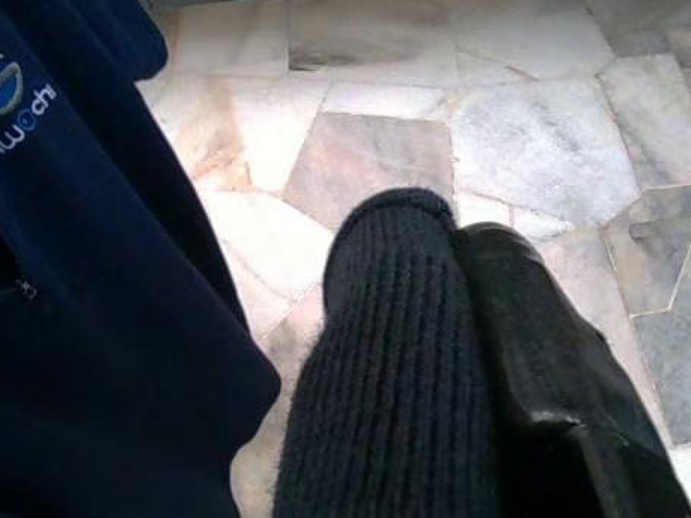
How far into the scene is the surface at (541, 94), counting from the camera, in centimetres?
105.4 cm
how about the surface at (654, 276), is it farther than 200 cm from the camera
no
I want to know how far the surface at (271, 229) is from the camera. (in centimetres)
96.3 cm
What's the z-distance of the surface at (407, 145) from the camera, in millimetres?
1027 mm
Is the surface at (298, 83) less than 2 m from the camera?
yes
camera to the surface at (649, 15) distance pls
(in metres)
1.124 m
